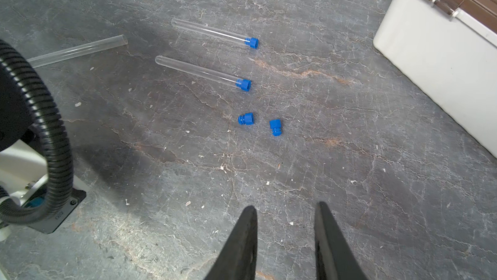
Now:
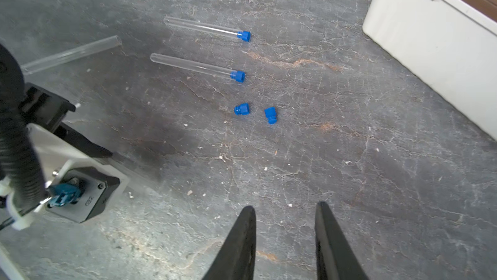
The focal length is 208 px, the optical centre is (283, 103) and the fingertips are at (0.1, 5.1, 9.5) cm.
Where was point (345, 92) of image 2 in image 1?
[353, 107]
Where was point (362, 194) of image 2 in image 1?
[366, 216]
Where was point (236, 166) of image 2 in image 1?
[237, 179]
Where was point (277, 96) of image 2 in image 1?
[282, 107]
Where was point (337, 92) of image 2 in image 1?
[345, 107]
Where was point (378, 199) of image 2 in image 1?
[383, 222]
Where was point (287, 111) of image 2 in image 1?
[292, 124]
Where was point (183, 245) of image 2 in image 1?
[178, 259]
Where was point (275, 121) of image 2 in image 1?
[280, 134]
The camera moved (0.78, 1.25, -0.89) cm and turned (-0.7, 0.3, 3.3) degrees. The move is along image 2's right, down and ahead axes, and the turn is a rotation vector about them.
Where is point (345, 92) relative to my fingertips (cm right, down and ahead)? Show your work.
In image 1: (353, 107)
Lens distortion: small
Without the rotation = (353, 107) rotated by (0.7, -0.3, -3.3) degrees = (352, 100)
Disparity in y = 100 - 92 = 8 px, too small to triangulate
Depth ~ 33.4 cm
Right of the camera ~ 10.1 cm
Down from the camera ~ -1.7 cm
From the fingertips = (right, down, depth) - fingertips = (10.1, -1.7, 33.4) - (0.1, 5.1, 9.5) = (10.0, -6.8, 23.9) cm
Between the fingers? no
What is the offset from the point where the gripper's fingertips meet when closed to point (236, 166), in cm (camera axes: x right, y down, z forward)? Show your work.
In image 1: (237, 179)
Lens distortion: small, but non-square pixels can throw off triangulation
Depth ~ 28.5 cm
Right of the camera ~ -6.4 cm
Down from the camera ~ 8.1 cm
From the fingertips = (right, down, depth) - fingertips = (-6.4, 8.1, 28.5) - (0.1, 5.1, 9.5) = (-6.5, 3.0, 19.0) cm
Between the fingers? no
